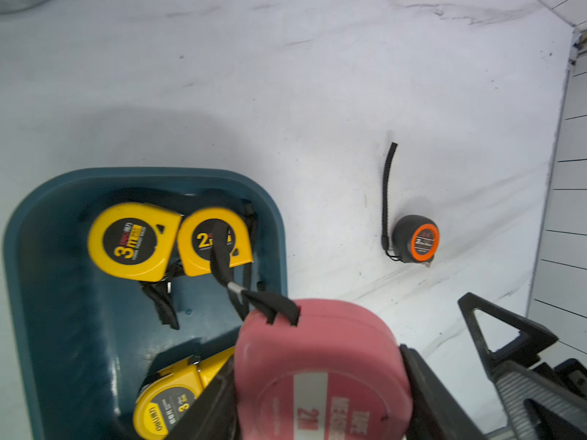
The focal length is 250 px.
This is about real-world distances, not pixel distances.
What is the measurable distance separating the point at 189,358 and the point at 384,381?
0.222 m

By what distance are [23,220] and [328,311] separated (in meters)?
0.183

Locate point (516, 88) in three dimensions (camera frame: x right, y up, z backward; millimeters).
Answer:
(348, 193, -357)

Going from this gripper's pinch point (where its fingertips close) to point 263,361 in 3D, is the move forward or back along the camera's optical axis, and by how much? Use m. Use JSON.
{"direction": "back", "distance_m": 0.025}

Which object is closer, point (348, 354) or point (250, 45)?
point (348, 354)

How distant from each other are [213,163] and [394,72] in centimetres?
23.2

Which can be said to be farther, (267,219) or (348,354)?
(267,219)

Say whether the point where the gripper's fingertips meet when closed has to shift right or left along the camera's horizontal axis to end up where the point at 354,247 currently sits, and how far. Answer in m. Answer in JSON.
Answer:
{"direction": "right", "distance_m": 0.069}

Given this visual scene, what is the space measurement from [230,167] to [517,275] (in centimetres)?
51.6

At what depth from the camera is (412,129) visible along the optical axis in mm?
305

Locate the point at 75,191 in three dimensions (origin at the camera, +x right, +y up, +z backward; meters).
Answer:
(-0.143, 0.017, -0.175)

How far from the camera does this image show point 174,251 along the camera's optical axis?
0.229 metres

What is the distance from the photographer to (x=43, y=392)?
0.169 m

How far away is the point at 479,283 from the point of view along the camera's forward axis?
381 mm

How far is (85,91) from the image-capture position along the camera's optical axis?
20.6 centimetres

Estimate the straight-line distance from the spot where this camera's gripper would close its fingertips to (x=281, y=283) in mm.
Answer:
111

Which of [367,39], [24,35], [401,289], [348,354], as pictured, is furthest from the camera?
[401,289]

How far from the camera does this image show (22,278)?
0.156m

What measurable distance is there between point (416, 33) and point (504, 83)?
0.588 ft

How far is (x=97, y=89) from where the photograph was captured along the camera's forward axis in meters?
0.208

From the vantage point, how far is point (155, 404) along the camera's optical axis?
21.4 centimetres

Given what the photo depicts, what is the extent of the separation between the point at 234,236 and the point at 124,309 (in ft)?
0.374

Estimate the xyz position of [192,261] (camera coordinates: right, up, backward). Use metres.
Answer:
(-0.083, -0.032, -0.212)

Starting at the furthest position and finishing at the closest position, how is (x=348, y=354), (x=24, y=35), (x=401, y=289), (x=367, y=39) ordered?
1. (x=401, y=289)
2. (x=367, y=39)
3. (x=24, y=35)
4. (x=348, y=354)

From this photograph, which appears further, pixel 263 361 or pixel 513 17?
pixel 513 17

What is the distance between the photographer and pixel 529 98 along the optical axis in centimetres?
37.1

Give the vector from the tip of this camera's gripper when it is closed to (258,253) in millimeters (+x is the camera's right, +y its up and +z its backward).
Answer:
(-42, 19, -156)
